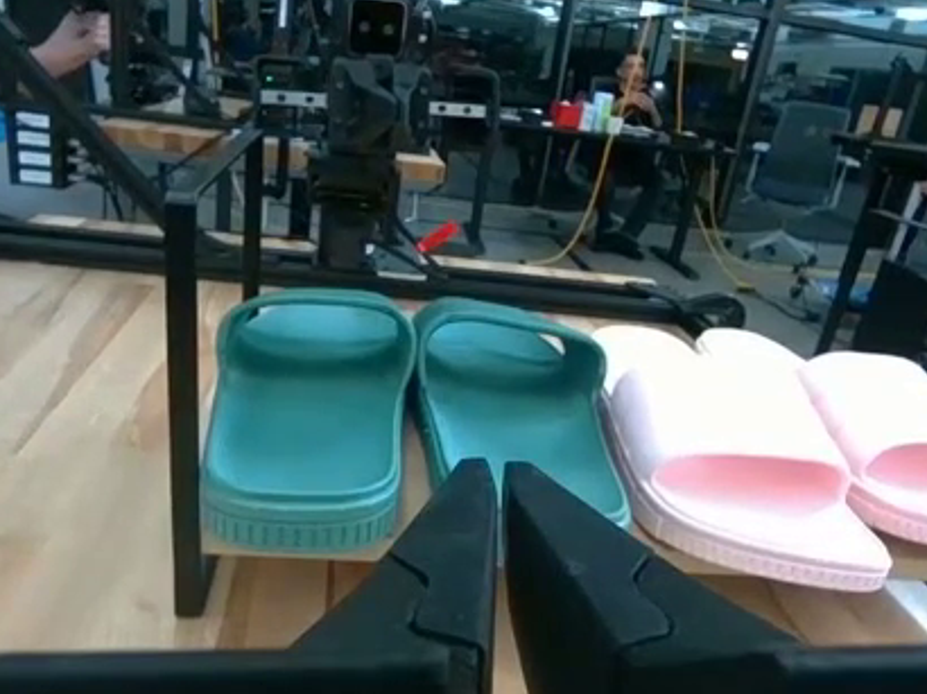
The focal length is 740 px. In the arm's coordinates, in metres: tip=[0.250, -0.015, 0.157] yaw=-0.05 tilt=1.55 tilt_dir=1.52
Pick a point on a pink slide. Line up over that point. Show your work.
Pink slide: pixel (726, 457)
Where the gripper would land: below the picture
Gap right in the picture ≈ 0.128 m
Gap up in the picture ≈ 0.194 m
Picture right, in the arm's axes = (cos(yaw), sin(yaw)) = (cos(-0.05), sin(-0.05)) = (0.999, -0.050)
Picture up, in the arm's axes = (-sin(yaw), cos(yaw)) = (0.050, 0.999)
Move = gap right × picture right + gap up × picture up = 0.128 × (0.999, -0.050) + 0.194 × (0.050, 0.999) = (0.138, 0.187) m
Target = tip + move = (0.250, -0.015) + (0.138, 0.187) = (0.388, 0.172) m
Length of the move = √(0.138² + 0.187²) = 0.232 m
Lined up already (within 0.02 m)? 0.232 ≥ 0.02, so no
